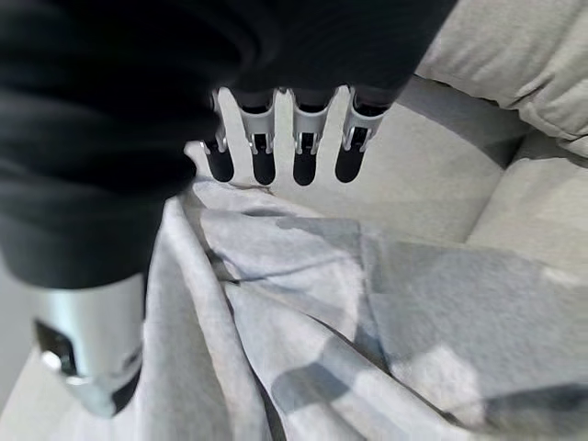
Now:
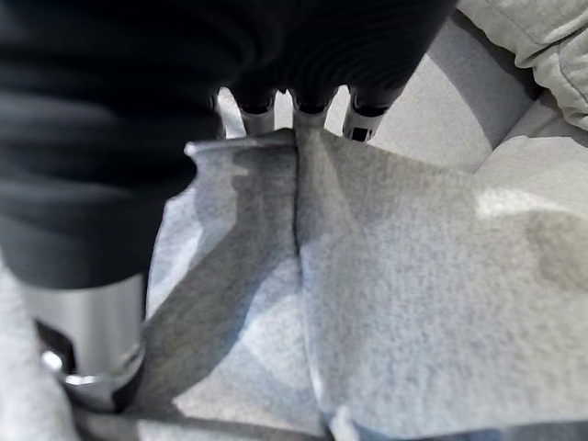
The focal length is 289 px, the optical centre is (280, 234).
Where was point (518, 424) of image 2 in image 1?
[518, 390]
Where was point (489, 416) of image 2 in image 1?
[500, 387]
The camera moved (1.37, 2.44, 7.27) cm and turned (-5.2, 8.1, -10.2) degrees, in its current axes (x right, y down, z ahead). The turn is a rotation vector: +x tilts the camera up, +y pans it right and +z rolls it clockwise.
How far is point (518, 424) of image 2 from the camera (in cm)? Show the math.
In image 1: (518, 390)
Lens distortion: small
Without the rotation = (518, 390) rotated by (5.2, -8.1, 10.2) degrees = (424, 376)
Shift in x = 424 - 518 = -94 px
Pixels from centre = 424 - 280 = 144 px
Depth = (focal length · move right - pixels from centre · move ahead) / shift = (289 · 1.37 - 144 · 7.27) / (-94) = (395.93 - 1046.88) / (-94) = -650.95 / (-94) = 6.9 cm
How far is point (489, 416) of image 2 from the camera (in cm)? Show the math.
In image 1: (500, 387)
Lens distortion: small
Without the rotation = (500, 387) rotated by (5.2, -8.1, 10.2) degrees = (410, 372)
Shift in x = 410 - 489 = -79 px
Pixels from centre = 410 - 280 = 130 px
Depth = (focal length · move right - pixels from centre · move ahead) / shift = (289 · 1.37 - 130 · 7.27) / (-79) = (395.93 - 945.1) / (-79) = -549.17 / (-79) = 7.0 cm
